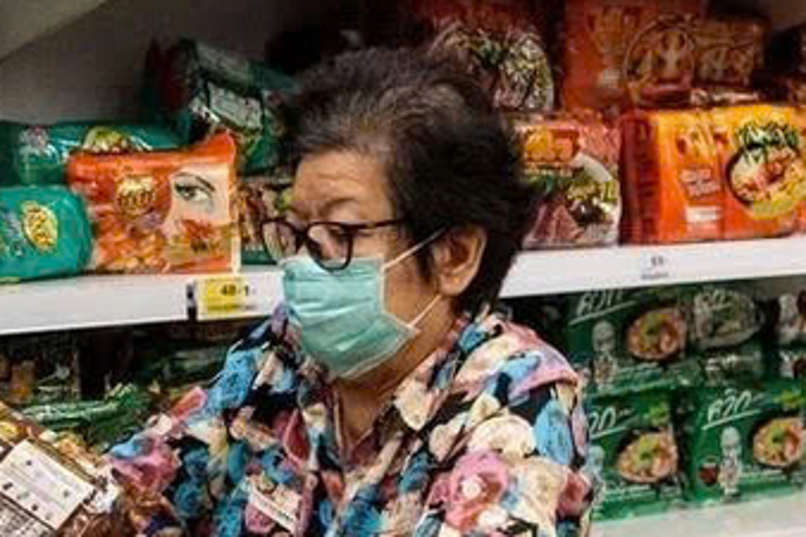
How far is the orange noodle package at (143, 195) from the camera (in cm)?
290.2
